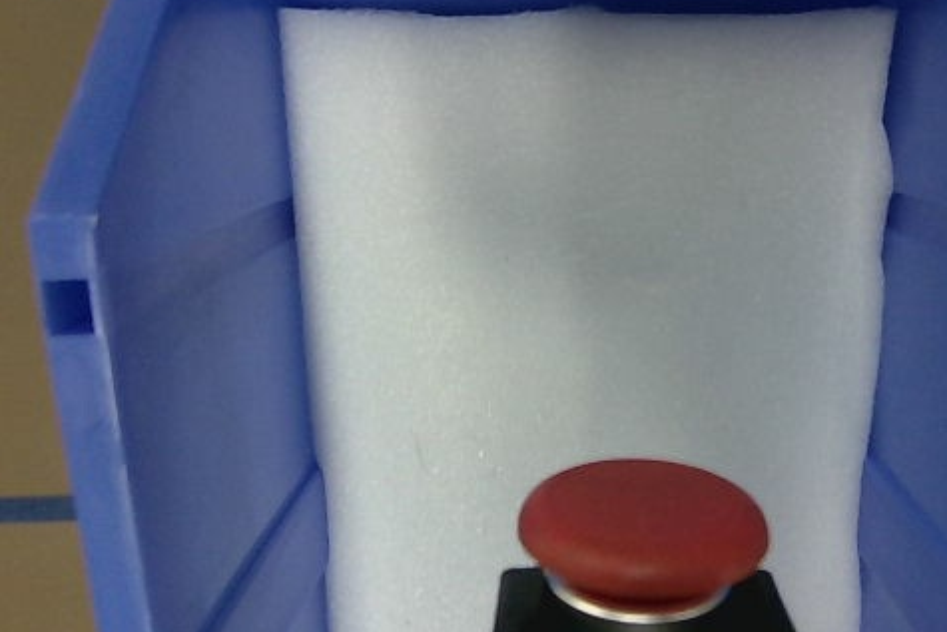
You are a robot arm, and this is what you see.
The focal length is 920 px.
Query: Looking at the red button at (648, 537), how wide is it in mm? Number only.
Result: 39
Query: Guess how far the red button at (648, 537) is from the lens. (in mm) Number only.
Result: 140
